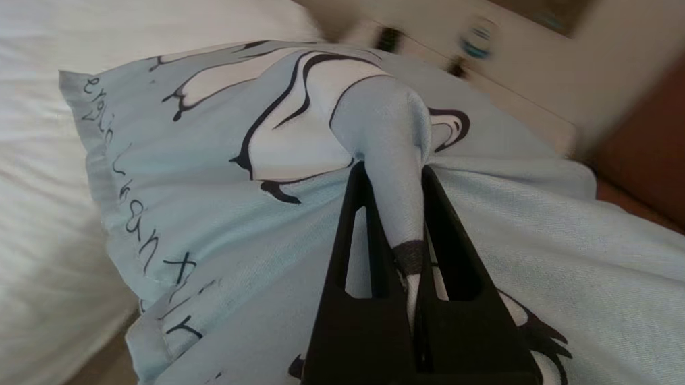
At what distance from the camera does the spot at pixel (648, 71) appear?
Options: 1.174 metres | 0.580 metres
0.580 metres
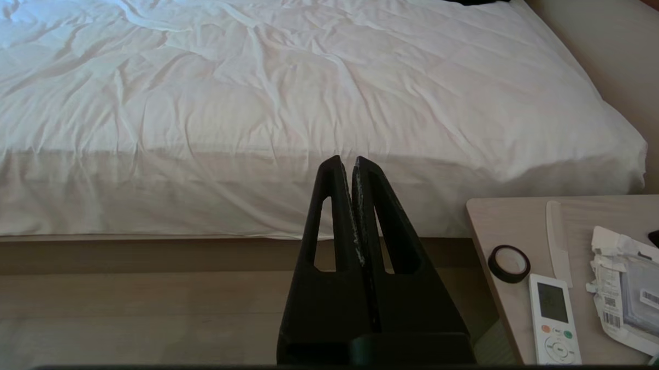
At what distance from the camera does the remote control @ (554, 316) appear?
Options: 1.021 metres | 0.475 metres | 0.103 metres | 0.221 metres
0.475 metres
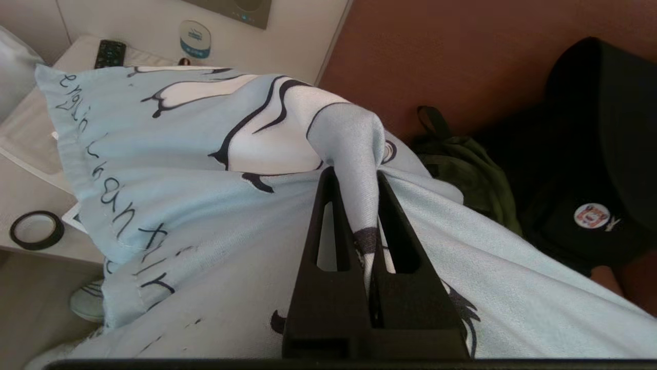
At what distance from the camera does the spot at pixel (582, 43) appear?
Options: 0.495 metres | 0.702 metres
0.495 metres
